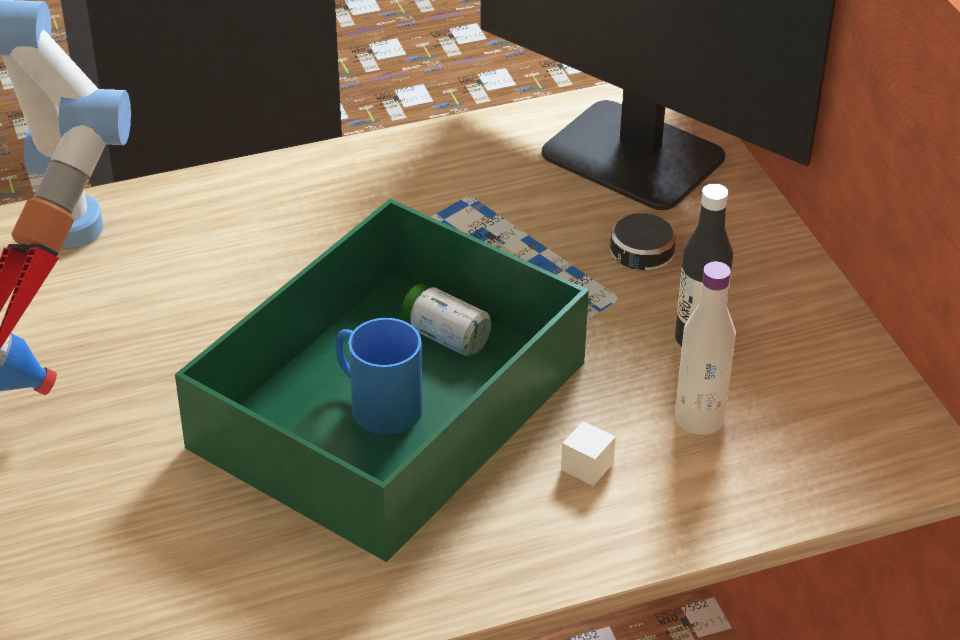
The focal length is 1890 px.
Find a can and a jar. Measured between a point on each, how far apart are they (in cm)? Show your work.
Can: at (643, 242), depth ≈ 246.6 cm
Jar: at (446, 319), depth ≈ 232.0 cm
Gap across the image ≈ 27.3 cm
Depth gap = 246.6 − 232.0 = 14.6 cm
Total distance = √(gap across the image² + depth gap²) = √(27.3² + 14.6²) = 31.0 cm
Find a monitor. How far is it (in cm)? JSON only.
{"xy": [681, 64], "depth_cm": 250.9}
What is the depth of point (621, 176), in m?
2.612
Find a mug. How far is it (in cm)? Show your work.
Pixel: (383, 374)
Edge pixels: (370, 320), (402, 431)
Apparent size = √((402 − 370)² + (431 − 320)²) = 116 px
Actual size ≈ 13.7 cm
Depth = focal length × actual size ÷ apparent size = 1890 × 13.7 ÷ 116 = 223.2 cm
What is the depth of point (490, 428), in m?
2.189
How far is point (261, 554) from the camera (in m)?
2.109
